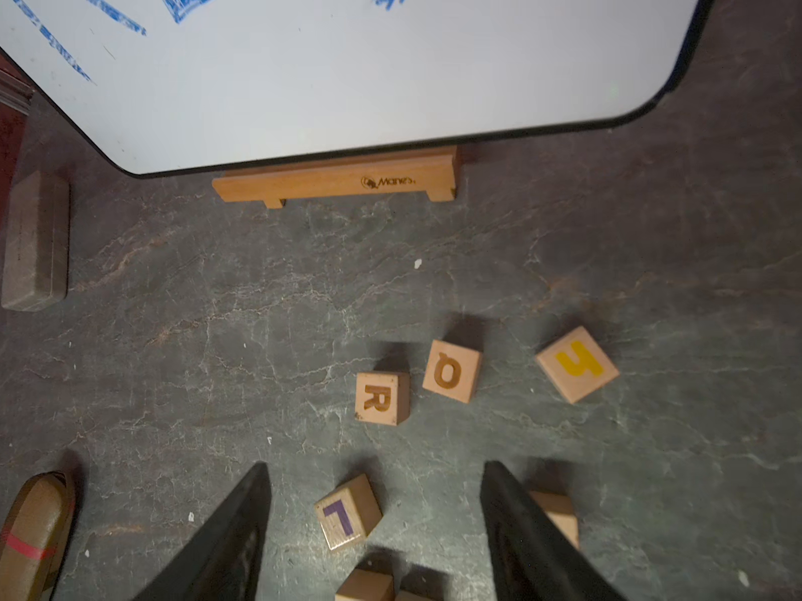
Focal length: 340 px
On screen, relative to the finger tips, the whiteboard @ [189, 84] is higher.
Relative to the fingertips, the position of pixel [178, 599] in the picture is lower.
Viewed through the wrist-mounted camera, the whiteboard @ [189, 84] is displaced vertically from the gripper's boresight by 10.4 centimeters up.
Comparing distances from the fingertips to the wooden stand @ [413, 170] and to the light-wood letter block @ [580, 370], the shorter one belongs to the light-wood letter block.
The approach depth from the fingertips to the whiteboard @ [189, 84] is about 19.7 centimeters.
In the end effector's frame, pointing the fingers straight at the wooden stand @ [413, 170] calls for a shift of 2.3 centimeters right and 5.9 centimeters up.
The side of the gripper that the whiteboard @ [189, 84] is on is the left.
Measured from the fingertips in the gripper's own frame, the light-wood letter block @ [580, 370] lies 11.2 centimeters right, 2.9 centimeters down and 8.6 centimeters forward.
